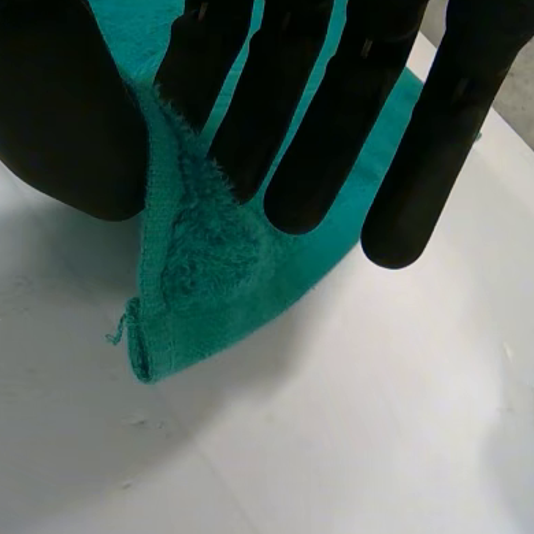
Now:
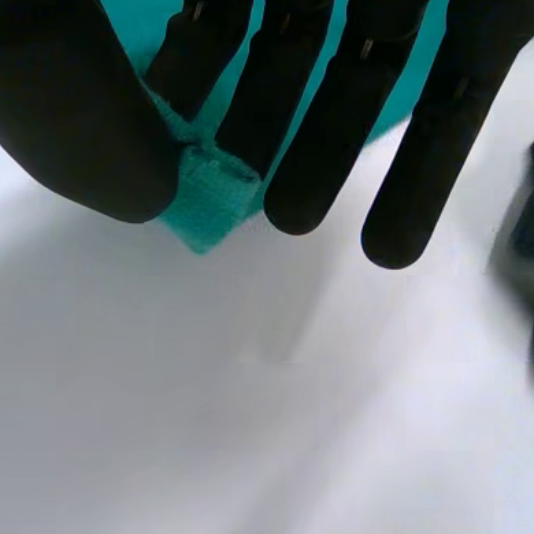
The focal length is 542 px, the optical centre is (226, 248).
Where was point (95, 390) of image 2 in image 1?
out of view
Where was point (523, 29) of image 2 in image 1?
on the gripper
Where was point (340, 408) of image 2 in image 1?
out of view
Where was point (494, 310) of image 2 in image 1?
out of view
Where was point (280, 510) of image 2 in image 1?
out of view
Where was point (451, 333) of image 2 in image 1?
out of view
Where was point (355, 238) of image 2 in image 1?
out of view
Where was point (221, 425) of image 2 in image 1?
out of view
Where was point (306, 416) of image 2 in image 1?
out of view
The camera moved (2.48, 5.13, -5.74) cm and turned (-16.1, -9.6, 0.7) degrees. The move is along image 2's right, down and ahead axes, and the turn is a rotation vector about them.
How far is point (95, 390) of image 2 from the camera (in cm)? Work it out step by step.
Match in image 1: out of view, so can't triangulate
Depth by eye ≈ 17.8 cm
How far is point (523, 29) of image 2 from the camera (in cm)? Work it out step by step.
Match in image 1: it moves with the camera, so can't triangulate
Depth by eye ≈ 10.3 cm
